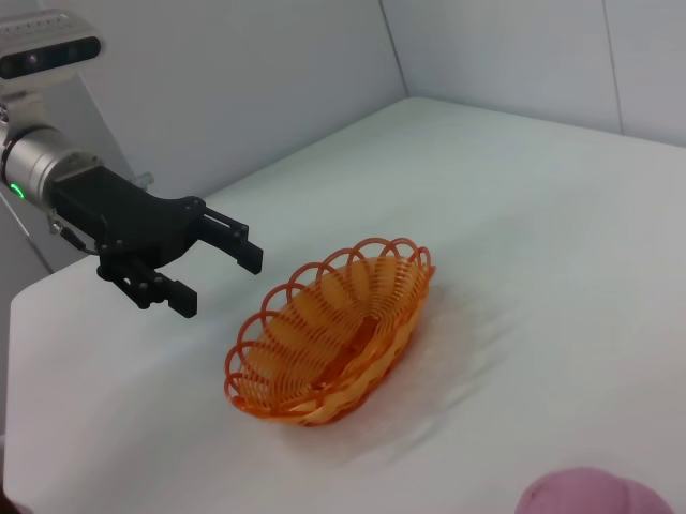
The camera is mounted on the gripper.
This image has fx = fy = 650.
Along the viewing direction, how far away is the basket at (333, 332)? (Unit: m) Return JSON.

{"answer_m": 0.468}

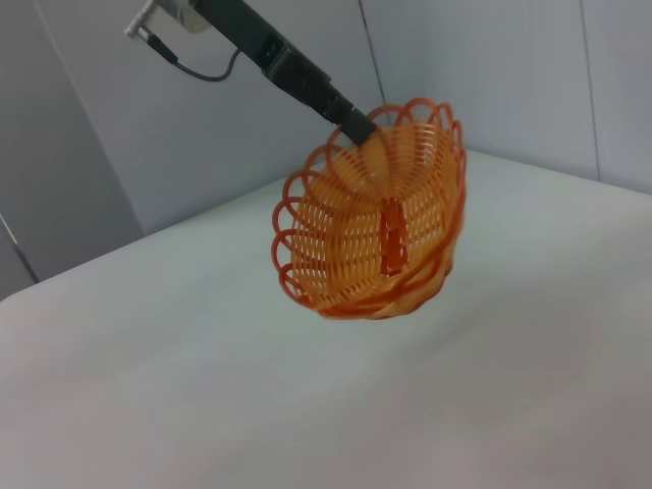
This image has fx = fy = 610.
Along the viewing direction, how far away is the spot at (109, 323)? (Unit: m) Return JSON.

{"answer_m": 0.633}

